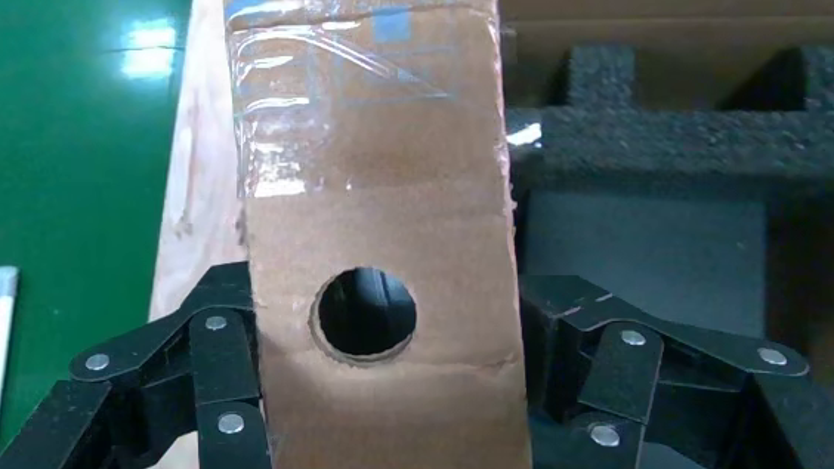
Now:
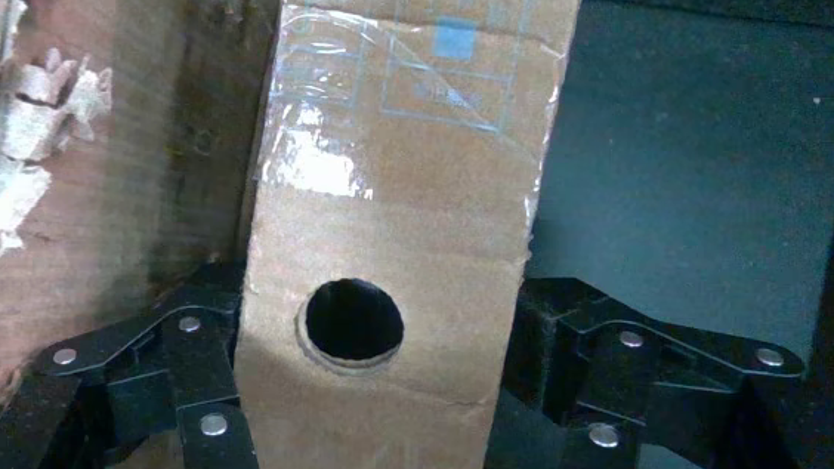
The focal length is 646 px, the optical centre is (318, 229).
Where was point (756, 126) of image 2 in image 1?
[700, 269]
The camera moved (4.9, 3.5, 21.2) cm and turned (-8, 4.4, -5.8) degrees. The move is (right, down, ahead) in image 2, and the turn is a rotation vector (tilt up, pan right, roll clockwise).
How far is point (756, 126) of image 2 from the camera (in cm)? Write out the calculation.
Same point in image 1: (700, 269)
Lens distortion: small
Corrected for the turn = (700, 269) rotated by (8, -4.4, 5.8) degrees = (634, 213)
Shift in x = 634 − 756 = -122 px
Pixels from centre = 634 − 318 = 316 px
Depth = (focal length × move right − pixels from centre × move ahead) / shift = (646 × 4.9 − 316 × 21.2) / (-122) = (3165.4 − 6699.2) / (-122) = -3533.8 / (-122) = 29.0 cm
